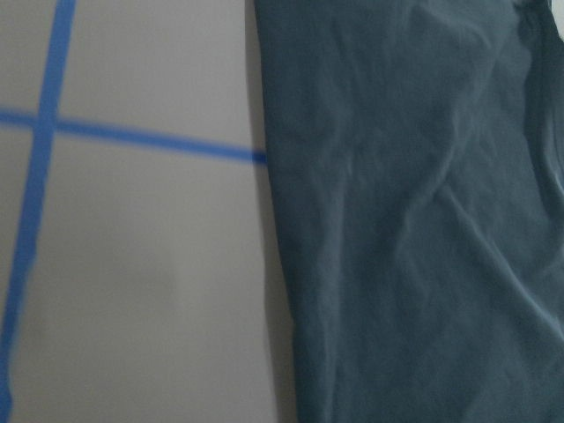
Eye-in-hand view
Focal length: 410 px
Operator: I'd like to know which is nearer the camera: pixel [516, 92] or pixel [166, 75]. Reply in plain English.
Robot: The closer one is pixel [166, 75].
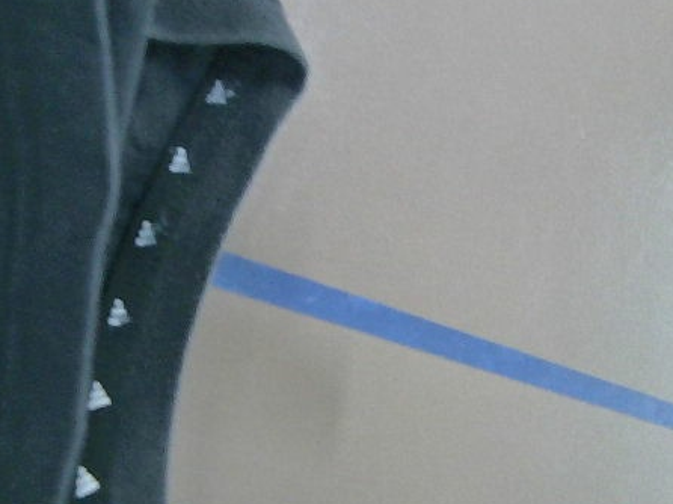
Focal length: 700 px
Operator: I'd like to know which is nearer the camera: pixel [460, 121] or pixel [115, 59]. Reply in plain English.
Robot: The closer one is pixel [115, 59].
